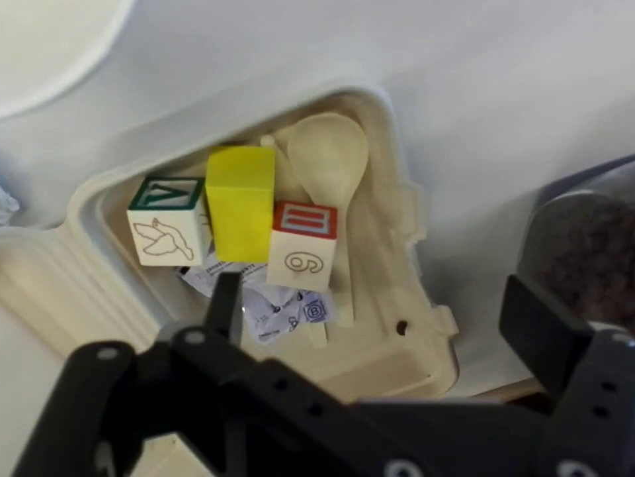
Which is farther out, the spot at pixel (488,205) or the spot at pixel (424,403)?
The spot at pixel (488,205)
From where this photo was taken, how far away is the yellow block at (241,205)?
21.4cm
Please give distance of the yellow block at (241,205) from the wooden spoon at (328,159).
4.6cm
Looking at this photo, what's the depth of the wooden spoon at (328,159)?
22.6cm
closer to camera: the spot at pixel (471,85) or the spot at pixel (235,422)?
The spot at pixel (235,422)
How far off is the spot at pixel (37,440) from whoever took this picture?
7.9cm
